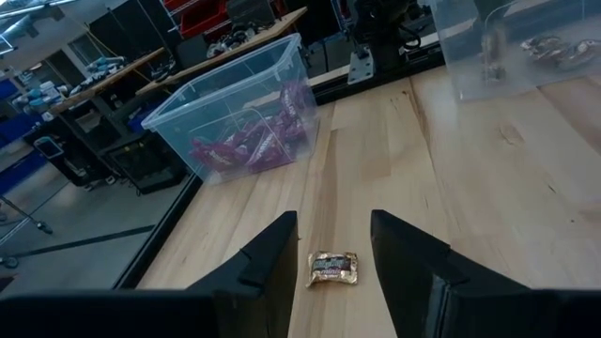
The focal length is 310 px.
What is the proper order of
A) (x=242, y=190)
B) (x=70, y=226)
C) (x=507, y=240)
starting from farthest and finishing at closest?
1. (x=70, y=226)
2. (x=242, y=190)
3. (x=507, y=240)

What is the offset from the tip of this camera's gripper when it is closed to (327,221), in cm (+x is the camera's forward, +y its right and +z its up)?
(23.5, 1.8, -3.7)

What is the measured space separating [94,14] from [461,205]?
520.3 centimetres

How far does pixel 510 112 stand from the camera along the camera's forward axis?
357 mm

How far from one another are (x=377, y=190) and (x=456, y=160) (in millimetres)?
91

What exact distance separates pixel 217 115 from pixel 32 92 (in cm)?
374.1

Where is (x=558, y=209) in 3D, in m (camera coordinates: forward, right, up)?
(0.241, 0.205, -0.031)

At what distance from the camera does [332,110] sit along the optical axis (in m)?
0.572

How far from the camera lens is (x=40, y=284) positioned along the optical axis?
236.4 cm

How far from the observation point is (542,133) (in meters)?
0.310

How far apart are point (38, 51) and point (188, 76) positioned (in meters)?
2.988

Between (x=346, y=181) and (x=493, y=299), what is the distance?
1.119 ft

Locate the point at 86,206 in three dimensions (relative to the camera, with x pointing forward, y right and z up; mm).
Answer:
(3356, -2404, -384)

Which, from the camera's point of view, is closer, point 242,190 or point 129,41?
point 242,190

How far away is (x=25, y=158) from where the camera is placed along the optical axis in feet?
13.303

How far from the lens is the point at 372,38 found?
52.7 cm

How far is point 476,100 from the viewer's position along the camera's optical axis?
15.86 inches

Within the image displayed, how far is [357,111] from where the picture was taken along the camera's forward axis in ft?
1.721

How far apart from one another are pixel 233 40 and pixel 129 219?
5.807 feet

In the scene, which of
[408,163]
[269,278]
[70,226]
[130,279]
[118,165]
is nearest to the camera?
[269,278]

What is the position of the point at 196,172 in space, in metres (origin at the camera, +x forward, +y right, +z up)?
(0.520, -0.181, -0.001)

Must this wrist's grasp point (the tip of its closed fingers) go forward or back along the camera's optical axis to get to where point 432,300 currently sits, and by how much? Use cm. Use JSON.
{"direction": "back", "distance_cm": 4.6}

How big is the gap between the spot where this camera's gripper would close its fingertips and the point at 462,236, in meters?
0.200

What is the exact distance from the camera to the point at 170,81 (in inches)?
107.83

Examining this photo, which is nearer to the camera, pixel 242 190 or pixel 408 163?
pixel 408 163

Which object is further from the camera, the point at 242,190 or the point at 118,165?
the point at 118,165

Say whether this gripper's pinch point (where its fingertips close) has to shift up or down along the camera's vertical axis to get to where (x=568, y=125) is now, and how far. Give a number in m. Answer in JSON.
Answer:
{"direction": "up", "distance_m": 0.066}
